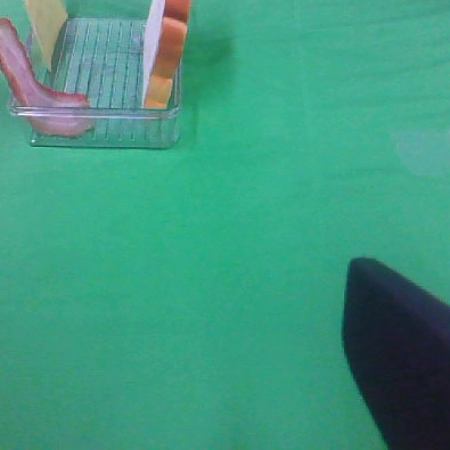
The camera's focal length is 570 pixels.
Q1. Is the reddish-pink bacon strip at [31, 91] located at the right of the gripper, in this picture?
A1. No

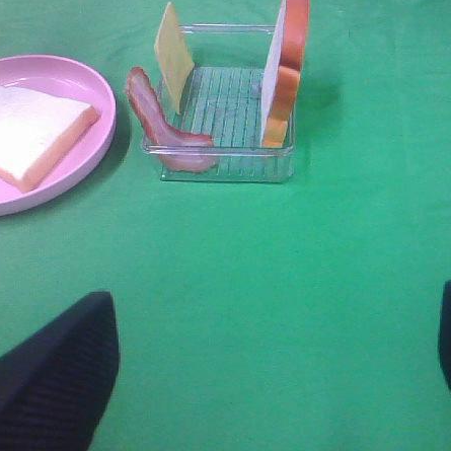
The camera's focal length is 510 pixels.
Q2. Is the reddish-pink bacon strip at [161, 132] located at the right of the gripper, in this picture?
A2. No

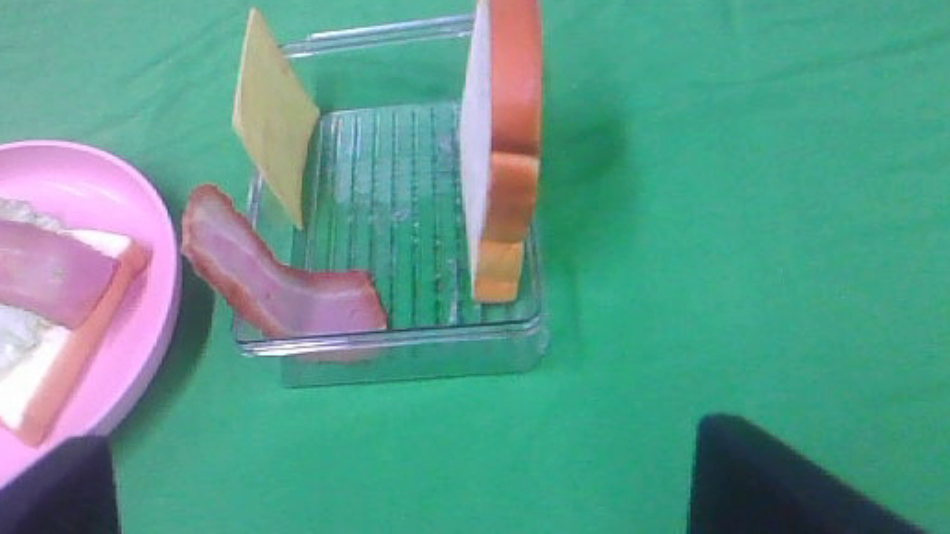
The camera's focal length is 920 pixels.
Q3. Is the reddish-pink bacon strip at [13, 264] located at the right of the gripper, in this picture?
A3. No

